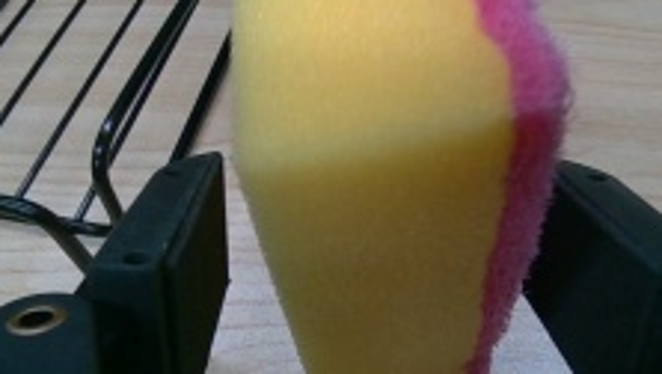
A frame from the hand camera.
the spot at x=87, y=176 camera depth (millimetres) ... 200
distance the spot at x=601, y=188 to the spot at x=209, y=34 (millimetres) ... 174
the spot at x=610, y=1 camera distance (millimetres) ... 219
range the spot at x=610, y=1 to the spot at x=244, y=221 (millimetres) ... 145
camera-nearest of the spot at x=209, y=34 and the spot at x=574, y=108 ... spot at x=574, y=108
farther from viewpoint the spot at x=262, y=280 vs the spot at x=601, y=188 ... spot at x=262, y=280
the spot at x=244, y=221 depth (millimetres) ... 182
